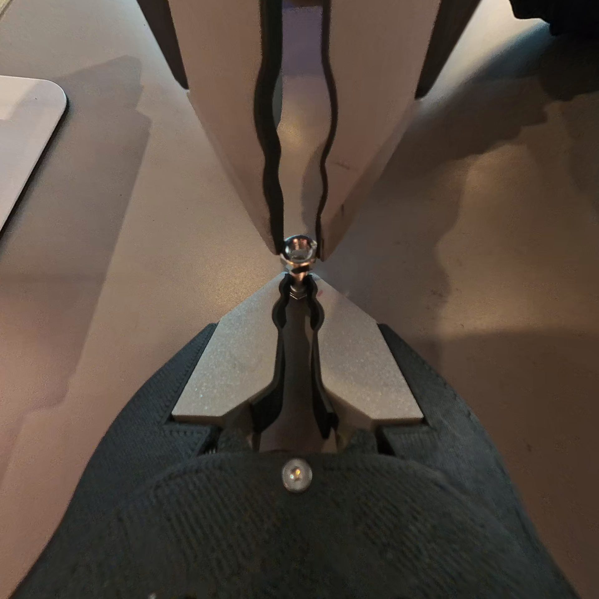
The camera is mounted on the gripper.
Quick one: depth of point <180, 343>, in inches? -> 6.0 in
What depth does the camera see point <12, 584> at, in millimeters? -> 119 mm
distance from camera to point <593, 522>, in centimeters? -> 12.4 cm
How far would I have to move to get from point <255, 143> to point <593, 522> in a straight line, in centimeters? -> 23.0 cm
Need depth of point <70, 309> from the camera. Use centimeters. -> 15.7 cm
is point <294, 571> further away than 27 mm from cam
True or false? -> True
